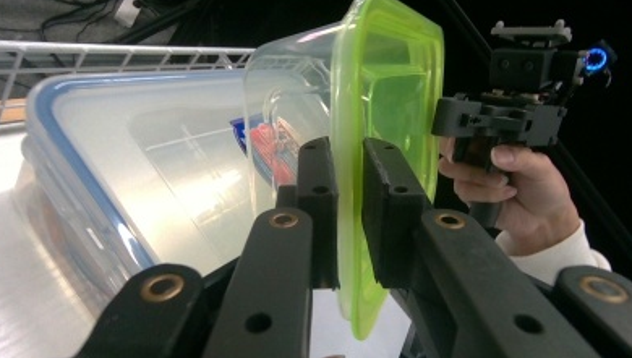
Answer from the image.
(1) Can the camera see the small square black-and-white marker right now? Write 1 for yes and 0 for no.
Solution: 0
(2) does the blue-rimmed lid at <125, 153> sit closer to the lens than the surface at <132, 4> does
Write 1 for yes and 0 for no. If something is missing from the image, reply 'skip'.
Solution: 1
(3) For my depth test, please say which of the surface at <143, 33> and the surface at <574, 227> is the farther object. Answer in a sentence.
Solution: That's the surface at <143, 33>.
